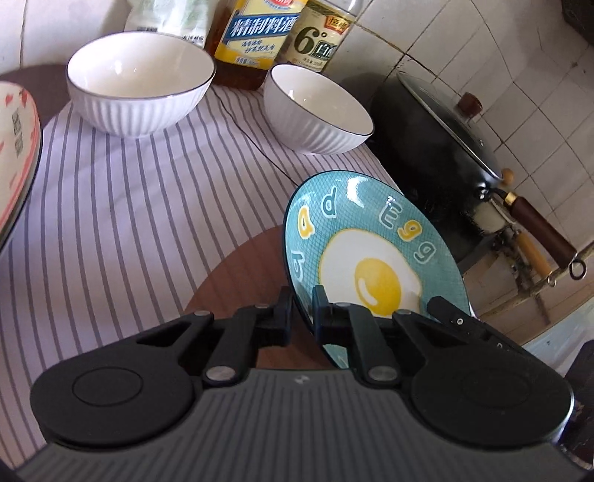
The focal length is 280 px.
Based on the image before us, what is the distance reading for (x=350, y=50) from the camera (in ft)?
1.282

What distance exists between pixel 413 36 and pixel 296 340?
21.50 inches

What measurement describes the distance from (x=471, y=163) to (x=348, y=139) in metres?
0.201

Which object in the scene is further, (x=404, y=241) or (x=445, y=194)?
(x=445, y=194)

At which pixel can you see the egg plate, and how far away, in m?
(375, 256), 0.235 m

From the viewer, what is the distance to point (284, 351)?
0.518ft

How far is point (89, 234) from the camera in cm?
13.2

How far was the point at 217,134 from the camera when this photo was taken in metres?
0.235

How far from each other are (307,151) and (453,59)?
1.774ft

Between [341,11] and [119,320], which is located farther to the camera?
[341,11]

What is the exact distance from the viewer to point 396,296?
0.222 meters

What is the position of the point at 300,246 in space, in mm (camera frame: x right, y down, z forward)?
(1, 8, 187)

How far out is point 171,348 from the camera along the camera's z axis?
68 millimetres

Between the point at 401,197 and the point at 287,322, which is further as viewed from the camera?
the point at 401,197

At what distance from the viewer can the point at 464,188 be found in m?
0.345

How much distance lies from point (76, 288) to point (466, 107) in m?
0.517

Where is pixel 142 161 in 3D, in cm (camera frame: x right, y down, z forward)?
(-11.7, -5.4, 17.9)

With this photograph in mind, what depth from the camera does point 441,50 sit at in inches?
17.90
